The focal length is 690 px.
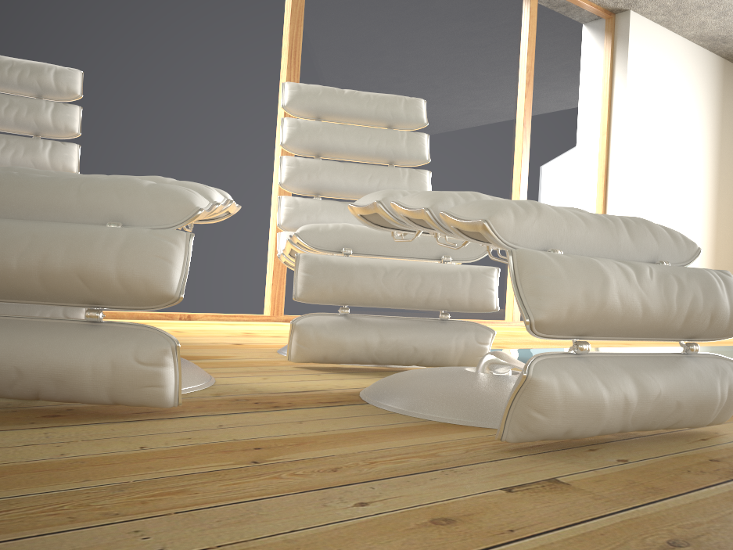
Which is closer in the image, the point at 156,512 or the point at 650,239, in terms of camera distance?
the point at 156,512

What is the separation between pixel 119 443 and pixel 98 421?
0.47 feet

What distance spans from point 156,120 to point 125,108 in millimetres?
145

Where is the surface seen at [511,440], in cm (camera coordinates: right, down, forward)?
(21, 24, 102)

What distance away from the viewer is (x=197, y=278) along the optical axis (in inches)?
132

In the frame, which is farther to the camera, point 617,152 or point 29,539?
point 617,152

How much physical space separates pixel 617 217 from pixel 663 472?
1.64ft

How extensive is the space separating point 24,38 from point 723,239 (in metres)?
5.79

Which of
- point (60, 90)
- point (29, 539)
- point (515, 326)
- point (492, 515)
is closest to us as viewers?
point (29, 539)

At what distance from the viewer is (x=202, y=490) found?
0.76 meters

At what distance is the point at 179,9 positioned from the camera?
325cm

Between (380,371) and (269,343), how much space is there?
0.67 m

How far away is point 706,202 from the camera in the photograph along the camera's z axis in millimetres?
6042

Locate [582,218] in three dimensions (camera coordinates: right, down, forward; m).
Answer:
(0.38, -0.10, 1.21)

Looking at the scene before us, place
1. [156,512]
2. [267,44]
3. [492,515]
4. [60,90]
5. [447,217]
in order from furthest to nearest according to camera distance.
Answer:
[267,44] > [60,90] > [447,217] > [492,515] > [156,512]

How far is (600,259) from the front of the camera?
42.8 inches

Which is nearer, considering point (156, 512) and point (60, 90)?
point (156, 512)

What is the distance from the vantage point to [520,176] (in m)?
4.73

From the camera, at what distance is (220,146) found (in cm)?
340

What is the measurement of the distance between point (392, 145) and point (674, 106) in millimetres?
4087

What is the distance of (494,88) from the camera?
180 inches

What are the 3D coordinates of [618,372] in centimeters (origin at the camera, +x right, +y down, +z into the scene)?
(39, 15, 109)

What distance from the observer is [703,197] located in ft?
19.7
